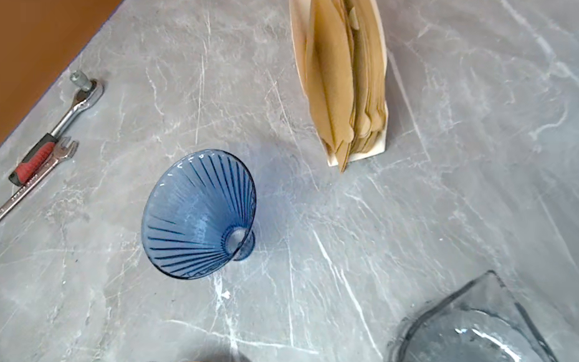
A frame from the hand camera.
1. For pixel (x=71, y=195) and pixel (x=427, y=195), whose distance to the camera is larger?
pixel (x=71, y=195)
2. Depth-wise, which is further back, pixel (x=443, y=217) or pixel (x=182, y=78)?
pixel (x=182, y=78)
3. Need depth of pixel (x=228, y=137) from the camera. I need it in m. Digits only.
0.441
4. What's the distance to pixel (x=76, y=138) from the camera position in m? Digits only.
0.512
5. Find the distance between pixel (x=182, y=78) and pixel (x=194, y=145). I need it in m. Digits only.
0.097
